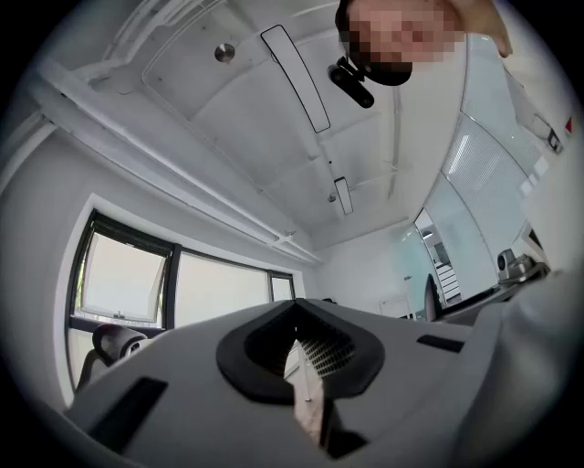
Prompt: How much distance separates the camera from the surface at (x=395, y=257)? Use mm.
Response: 3125 mm

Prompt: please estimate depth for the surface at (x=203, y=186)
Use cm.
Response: 91.4 cm

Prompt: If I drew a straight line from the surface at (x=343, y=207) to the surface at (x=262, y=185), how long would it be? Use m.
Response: 1.717 m

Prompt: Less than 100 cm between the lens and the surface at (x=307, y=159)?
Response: no

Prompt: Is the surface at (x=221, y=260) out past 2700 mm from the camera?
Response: no

